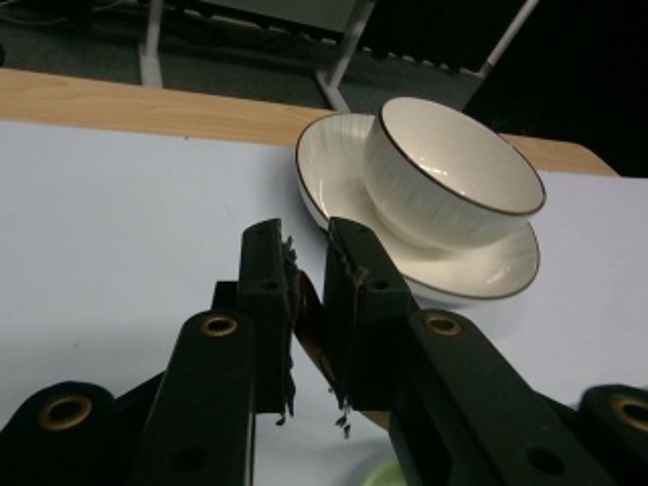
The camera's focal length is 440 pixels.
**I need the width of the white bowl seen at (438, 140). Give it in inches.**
Somewhere near 3.9in.

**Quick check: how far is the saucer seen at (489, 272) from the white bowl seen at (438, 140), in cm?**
About 9.9cm.

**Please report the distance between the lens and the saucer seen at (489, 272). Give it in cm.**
About 29.2cm.

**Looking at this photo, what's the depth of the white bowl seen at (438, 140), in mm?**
315mm or so.

